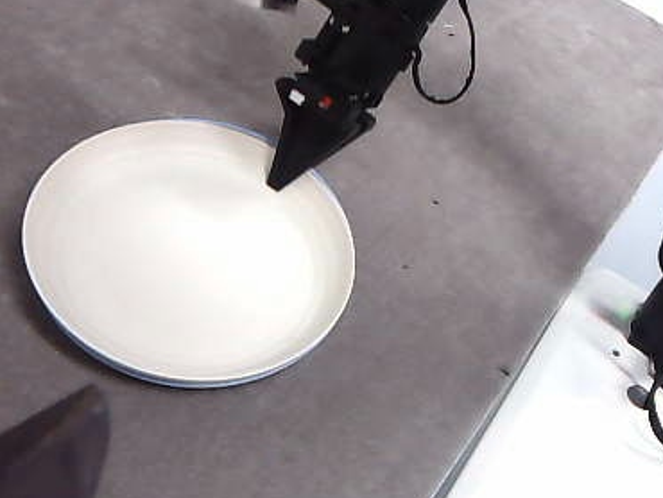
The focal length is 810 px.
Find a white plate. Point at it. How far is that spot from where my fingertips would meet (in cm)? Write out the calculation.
Where the fingertips would meet: pixel (420, 403), depth ≈ 12.3 cm
White plate: pixel (190, 274), depth ≈ 53.1 cm
Forward = object depth - fingertip depth = 53.1 - 12.3 = 40.8 cm
Right of the fingertips ≈ -14.6 cm
Down from the fingertips ≈ 1.4 cm
Straight-line distance = √(forward² + right² + down²) = √(40.8² + (-14.6)² + 1.4²) = 43.4 cm
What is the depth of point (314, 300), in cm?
54.1
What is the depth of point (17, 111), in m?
0.597
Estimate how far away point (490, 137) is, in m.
0.749
